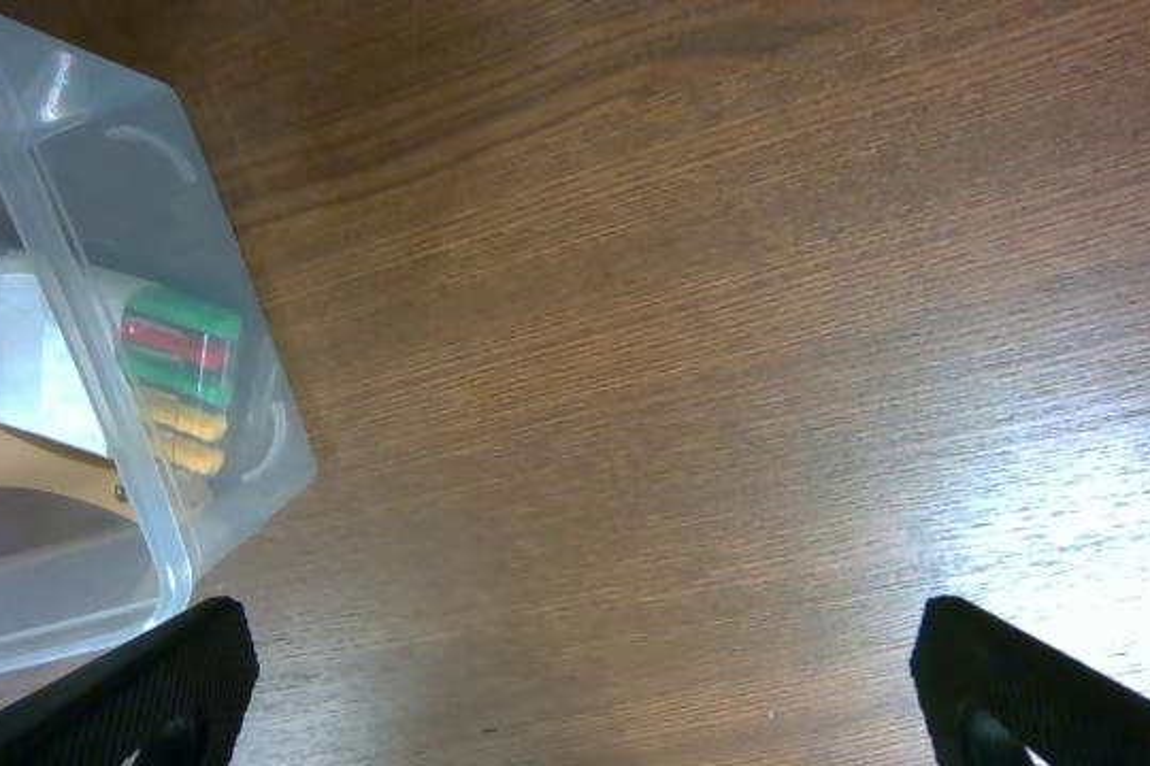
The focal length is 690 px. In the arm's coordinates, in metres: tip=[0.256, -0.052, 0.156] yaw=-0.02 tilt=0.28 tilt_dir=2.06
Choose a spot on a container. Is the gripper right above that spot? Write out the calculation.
Container: at (94, 392)
Where the gripper would land: (637, 390)
Gap right in the picture ≈ -0.134 m
Gap up in the picture ≈ 0.015 m
Picture right, in the arm's axes = (cos(yaw), sin(yaw)) = (cos(-0.02), sin(-0.02)) = (1.000, -0.020)
Picture up, in the arm's axes = (-sin(yaw), cos(yaw)) = (0.020, 1.000)
Move = gap right × picture right + gap up × picture up = -0.134 × (1.000, -0.020) + 0.015 × (0.020, 1.000) = (-0.134, 0.018) m
Goal = tip + move = (0.256, -0.052) + (-0.134, 0.018) = (0.122, -0.034) m
Distance to move = √((-0.134)² + 0.018²) = 0.135 m
Lined up (within 0.02 m)? 0.135 ≥ 0.02, so no
